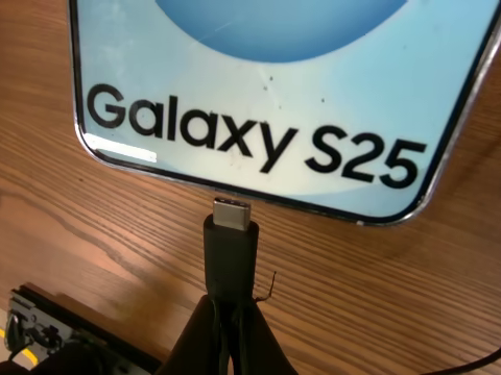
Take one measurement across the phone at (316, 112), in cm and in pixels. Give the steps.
Physical size ≈ 7.2 cm
Edges: (75, 112), (468, 112)
Size in pixels = 468 - 75 = 393 px
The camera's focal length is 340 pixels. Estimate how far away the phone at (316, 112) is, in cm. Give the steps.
Depth = focal length × physical size / size in pixels = 340 × 7.2 / 393 = 6.2 cm
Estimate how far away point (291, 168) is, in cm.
6.3
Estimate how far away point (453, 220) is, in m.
0.292
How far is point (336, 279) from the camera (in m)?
0.332
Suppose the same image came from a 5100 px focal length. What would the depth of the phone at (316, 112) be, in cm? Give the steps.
Depth = focal length × physical size / size in pixels = 5100 × 7.2 / 393 = 93.4 cm
